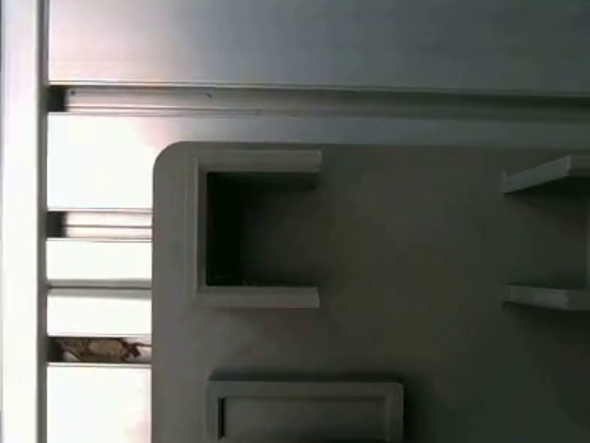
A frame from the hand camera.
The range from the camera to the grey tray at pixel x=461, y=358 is 19 cm.
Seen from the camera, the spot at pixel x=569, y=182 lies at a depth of 16 cm.
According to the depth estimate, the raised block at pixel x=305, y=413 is 17 cm from the camera.
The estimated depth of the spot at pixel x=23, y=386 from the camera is 18 cm.
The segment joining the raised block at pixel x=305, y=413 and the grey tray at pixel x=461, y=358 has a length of 5 cm.
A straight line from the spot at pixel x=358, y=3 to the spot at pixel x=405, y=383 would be 12 cm long.
